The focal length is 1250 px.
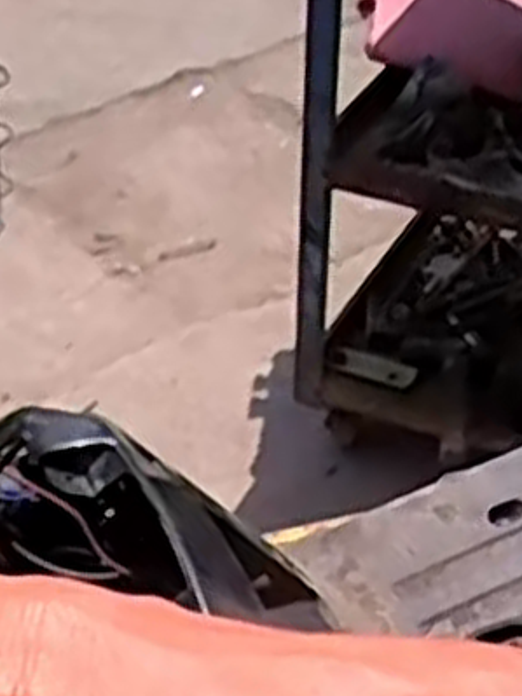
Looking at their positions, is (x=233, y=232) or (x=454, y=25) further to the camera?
(x=233, y=232)

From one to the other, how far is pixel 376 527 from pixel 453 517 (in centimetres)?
4.3

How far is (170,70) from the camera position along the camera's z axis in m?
2.18

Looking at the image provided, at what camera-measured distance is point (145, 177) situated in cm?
197.4

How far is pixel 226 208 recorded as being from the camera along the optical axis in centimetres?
190.9

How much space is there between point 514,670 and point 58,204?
66.78 inches

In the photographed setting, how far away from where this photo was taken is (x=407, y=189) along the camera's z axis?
1.32 m

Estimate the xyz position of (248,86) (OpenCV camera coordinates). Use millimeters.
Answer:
(-18, -442, 2184)

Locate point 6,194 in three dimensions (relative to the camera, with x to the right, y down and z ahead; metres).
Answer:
(-0.373, -0.223, 1.896)

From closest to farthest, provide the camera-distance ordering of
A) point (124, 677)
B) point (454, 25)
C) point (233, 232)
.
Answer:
point (124, 677) < point (454, 25) < point (233, 232)

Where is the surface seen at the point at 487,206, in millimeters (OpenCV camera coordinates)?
(225, -139, 1241)

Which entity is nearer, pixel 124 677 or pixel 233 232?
pixel 124 677

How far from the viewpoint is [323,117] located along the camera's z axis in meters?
1.25

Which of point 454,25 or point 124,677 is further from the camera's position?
point 454,25

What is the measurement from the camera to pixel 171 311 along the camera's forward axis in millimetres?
1758

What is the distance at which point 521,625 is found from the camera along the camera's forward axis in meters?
0.61

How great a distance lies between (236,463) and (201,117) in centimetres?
76.7

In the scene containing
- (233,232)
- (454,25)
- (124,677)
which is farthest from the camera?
(233,232)

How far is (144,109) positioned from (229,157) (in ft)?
0.63

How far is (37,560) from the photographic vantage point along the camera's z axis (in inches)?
18.69

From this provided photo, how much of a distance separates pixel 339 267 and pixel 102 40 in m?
0.65

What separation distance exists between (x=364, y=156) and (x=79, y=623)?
3.683 ft

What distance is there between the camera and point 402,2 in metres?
1.52
